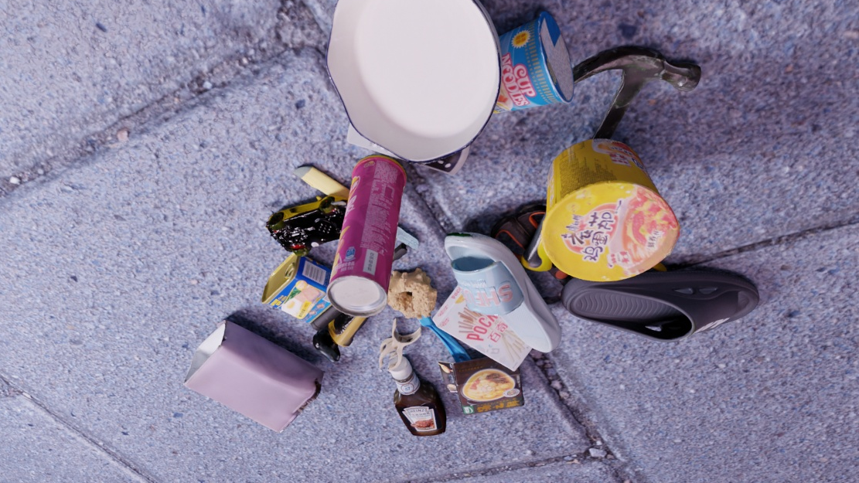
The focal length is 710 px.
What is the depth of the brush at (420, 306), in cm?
110.4
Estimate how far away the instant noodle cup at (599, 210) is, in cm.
79.1
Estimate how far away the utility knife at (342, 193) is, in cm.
96.7
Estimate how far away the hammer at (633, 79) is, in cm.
85.0
